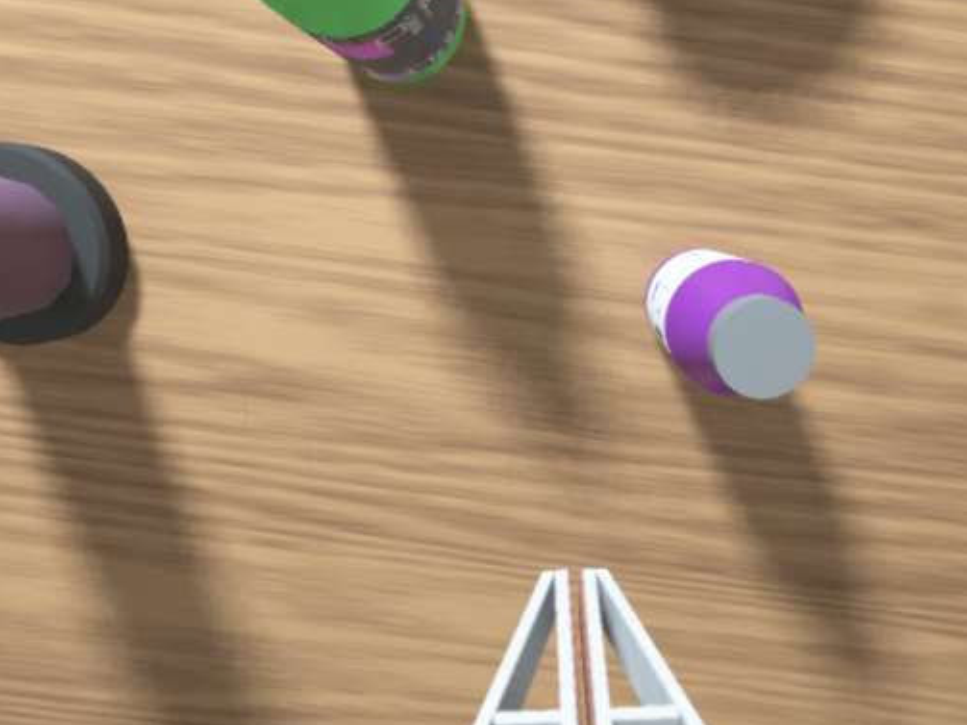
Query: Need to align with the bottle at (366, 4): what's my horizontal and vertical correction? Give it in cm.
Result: 5.5 cm left, 6.5 cm up
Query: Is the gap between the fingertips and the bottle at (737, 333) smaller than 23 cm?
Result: Yes
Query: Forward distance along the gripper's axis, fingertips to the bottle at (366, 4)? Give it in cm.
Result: 19.4 cm
